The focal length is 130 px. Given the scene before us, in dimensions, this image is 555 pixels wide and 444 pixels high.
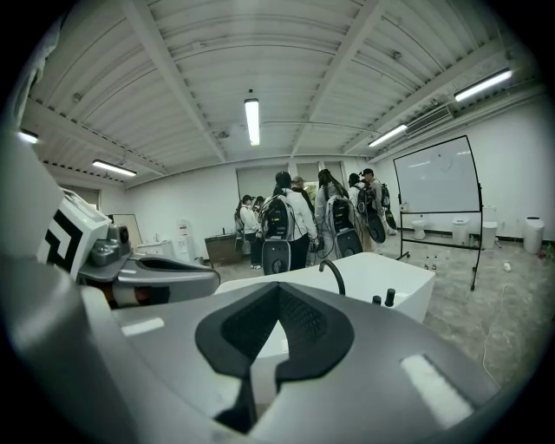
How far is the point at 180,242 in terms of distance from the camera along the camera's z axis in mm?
2948

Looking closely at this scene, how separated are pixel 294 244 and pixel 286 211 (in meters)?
0.344

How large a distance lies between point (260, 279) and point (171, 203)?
371.5 centimetres

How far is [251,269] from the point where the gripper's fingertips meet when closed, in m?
2.776

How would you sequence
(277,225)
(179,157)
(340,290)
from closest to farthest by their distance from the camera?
(340,290)
(277,225)
(179,157)

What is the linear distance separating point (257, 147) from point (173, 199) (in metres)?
2.749

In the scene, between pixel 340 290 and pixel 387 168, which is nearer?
pixel 340 290

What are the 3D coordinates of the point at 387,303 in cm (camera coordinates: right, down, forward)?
(50.3, 39.7, 44.5)

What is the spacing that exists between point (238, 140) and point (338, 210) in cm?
258.6

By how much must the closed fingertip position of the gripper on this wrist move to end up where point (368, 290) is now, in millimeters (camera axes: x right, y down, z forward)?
(535, 366, 525)

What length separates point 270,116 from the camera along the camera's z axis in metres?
1.993

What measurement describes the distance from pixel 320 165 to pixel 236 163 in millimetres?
2439

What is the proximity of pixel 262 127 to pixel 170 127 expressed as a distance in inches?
66.44

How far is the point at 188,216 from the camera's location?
3.174 meters

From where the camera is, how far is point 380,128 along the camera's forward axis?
6.918 feet

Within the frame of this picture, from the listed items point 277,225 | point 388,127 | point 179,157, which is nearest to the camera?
point 277,225

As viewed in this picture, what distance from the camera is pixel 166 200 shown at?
3.086m

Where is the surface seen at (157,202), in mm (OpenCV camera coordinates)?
(-3615, -493, 3042)

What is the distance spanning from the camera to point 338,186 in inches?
55.51

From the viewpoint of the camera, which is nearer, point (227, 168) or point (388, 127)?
point (388, 127)

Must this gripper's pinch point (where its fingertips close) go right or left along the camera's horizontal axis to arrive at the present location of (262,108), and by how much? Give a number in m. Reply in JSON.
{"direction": "left", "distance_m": 0.273}

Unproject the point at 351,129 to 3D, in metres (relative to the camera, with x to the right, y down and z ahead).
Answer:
(1.698, -2.111, 2.510)

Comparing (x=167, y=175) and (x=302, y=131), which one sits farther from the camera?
(x=167, y=175)

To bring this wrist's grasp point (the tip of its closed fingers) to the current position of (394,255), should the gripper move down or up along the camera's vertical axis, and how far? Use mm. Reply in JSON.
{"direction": "down", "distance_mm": 638}

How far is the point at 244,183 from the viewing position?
3450 mm

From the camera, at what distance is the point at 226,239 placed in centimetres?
284.8

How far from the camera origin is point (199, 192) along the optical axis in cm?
322.0
